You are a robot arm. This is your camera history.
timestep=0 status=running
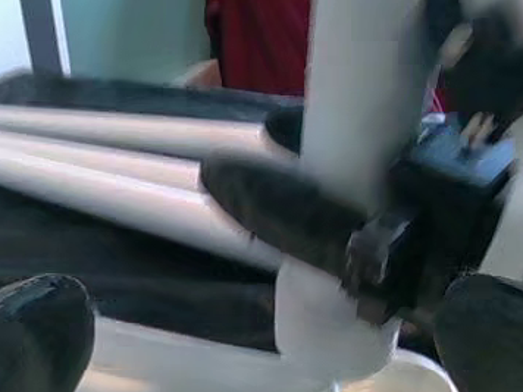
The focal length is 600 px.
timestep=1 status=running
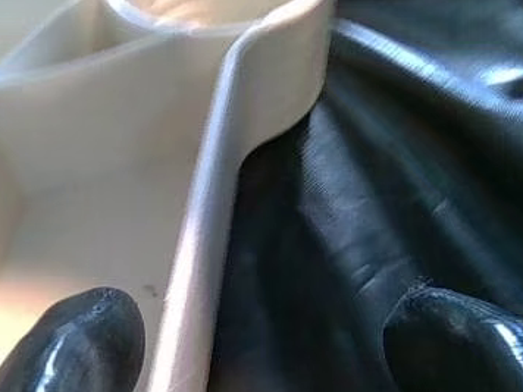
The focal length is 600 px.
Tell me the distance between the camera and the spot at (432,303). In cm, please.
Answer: The depth is 9.1 cm.
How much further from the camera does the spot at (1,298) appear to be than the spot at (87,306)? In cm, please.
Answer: The spot at (1,298) sits 5.3 cm further back.
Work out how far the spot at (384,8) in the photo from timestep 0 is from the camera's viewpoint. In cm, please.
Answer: 16.5 cm or so.
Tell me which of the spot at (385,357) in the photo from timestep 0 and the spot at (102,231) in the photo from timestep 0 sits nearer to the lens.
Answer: Going with the spot at (385,357) in the photo from timestep 0.
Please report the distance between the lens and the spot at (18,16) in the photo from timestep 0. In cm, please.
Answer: Its depth is about 76.2 cm.
